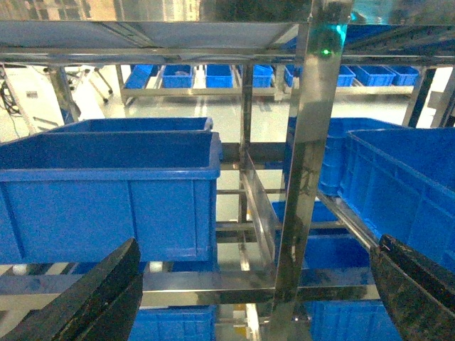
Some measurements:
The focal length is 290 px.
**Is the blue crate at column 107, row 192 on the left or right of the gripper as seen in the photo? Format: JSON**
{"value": "left"}

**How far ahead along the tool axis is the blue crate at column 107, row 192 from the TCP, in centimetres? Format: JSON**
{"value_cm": 29.5}

